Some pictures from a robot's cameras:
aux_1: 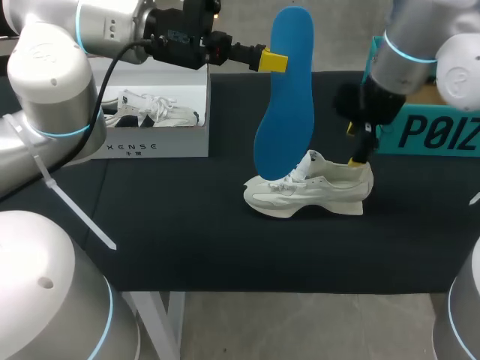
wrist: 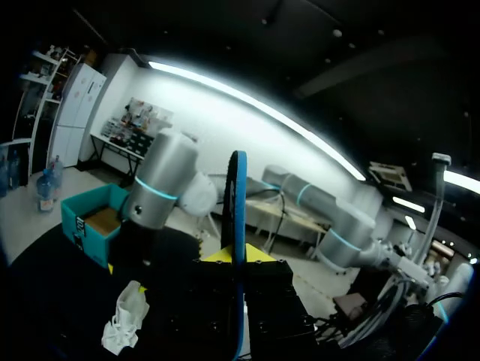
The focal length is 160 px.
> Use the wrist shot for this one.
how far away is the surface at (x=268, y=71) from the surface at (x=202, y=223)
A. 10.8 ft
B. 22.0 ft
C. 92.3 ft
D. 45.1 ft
A
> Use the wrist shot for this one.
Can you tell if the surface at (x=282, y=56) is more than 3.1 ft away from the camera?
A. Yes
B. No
A
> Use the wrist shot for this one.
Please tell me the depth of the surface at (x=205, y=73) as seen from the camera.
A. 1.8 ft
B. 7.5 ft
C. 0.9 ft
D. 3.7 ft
B
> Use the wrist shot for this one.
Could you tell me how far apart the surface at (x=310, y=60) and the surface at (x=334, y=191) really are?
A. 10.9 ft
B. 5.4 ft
A
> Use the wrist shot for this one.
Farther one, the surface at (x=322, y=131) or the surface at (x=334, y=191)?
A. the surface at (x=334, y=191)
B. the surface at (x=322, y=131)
A
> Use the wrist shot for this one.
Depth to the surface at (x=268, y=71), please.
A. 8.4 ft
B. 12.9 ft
A
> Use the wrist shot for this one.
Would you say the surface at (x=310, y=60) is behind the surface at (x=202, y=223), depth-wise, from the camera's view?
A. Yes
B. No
B
